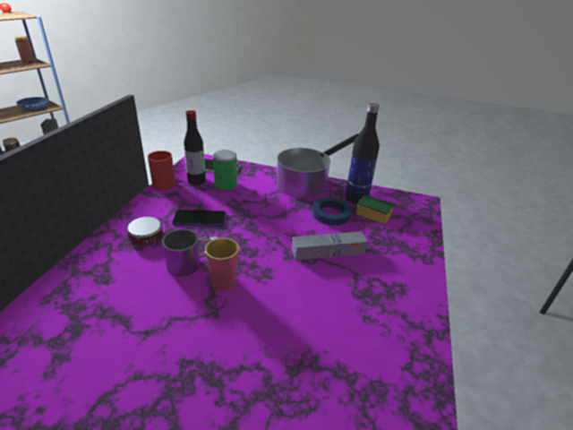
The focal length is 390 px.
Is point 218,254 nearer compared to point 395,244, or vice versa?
point 218,254

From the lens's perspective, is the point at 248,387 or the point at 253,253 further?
the point at 253,253

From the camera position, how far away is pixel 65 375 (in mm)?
686

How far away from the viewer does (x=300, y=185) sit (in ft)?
3.889

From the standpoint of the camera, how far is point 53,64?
241.8 cm

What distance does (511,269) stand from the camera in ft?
7.628

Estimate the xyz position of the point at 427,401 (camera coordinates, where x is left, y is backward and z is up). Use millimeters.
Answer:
(-248, -682, -328)

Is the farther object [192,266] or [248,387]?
[192,266]

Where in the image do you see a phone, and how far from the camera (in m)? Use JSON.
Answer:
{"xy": [199, 218], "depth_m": 1.082}

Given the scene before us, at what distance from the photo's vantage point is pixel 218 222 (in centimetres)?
107.0

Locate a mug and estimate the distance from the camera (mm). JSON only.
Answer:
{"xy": [183, 258], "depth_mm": 874}

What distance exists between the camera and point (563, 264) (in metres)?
2.386

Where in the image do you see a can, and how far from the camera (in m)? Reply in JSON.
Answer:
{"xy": [225, 169], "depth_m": 1.178}

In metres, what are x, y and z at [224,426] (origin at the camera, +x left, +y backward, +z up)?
(0.101, -0.628, -0.343)

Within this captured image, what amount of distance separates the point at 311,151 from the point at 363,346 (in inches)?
27.88

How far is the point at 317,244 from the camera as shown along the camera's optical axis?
0.963 metres

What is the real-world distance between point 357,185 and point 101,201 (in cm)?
87.1

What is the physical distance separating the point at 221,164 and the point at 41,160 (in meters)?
0.489

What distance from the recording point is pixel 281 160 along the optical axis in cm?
127.6

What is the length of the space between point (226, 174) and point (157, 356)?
0.606 m

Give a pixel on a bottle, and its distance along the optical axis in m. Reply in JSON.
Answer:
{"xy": [363, 159], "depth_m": 1.113}
